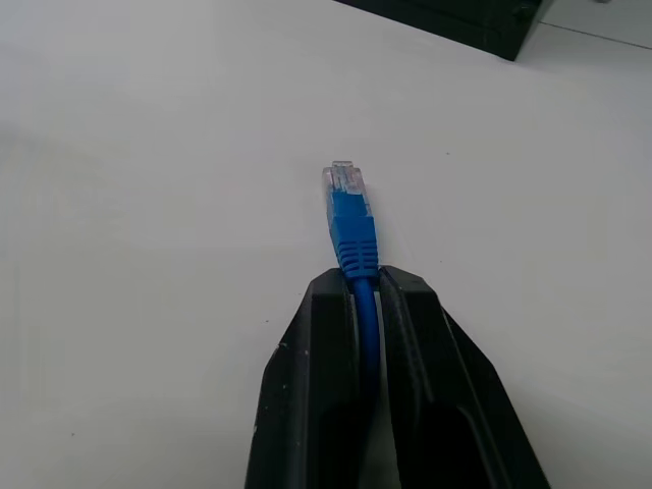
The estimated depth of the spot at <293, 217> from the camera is 11.8 cm.
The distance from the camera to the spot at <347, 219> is 10.6 cm.
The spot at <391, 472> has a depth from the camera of 7.4 cm.
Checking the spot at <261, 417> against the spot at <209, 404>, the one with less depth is the spot at <261, 417>.
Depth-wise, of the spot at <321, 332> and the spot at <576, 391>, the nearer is the spot at <321, 332>.
